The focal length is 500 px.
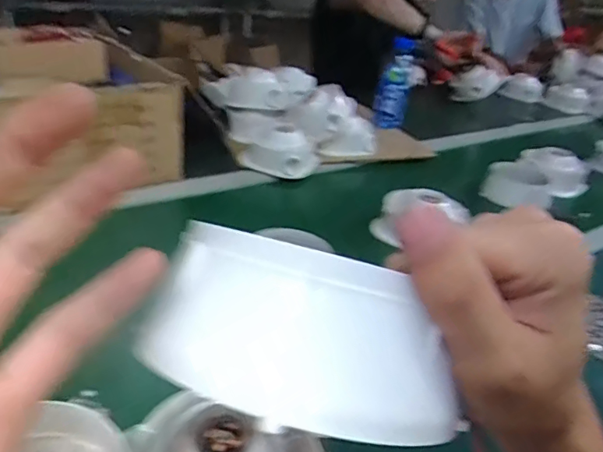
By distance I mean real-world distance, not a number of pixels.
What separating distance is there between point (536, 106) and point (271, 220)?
0.941 m

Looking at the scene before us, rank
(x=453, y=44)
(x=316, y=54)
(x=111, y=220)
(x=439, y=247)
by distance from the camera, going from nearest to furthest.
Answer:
(x=439, y=247) → (x=111, y=220) → (x=453, y=44) → (x=316, y=54)

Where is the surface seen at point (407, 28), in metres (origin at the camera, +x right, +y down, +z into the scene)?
(0.277, -0.518, 1.307)

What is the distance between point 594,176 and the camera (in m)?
1.099

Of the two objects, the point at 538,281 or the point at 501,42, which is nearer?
the point at 538,281

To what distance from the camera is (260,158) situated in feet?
3.013

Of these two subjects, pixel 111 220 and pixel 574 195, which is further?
pixel 574 195

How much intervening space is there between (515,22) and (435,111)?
2.398 feet

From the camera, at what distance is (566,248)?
0.163 metres

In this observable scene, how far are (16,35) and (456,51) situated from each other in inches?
41.73

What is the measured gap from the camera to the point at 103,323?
15.4cm

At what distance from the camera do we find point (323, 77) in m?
1.715

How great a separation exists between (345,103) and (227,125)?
9.68 inches

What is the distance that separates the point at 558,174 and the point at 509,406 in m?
0.985

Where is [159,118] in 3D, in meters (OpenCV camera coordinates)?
(-0.223, -0.168, 0.782)

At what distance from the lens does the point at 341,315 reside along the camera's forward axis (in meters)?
0.151

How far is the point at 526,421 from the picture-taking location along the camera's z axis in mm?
170

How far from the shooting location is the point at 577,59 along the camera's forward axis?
162.4cm

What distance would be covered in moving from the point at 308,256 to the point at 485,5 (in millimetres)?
2262

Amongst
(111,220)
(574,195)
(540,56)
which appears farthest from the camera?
(540,56)

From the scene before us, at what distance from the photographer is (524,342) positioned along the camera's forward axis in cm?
15.8

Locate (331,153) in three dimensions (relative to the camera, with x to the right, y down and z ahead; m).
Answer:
(0.062, -0.150, 1.035)
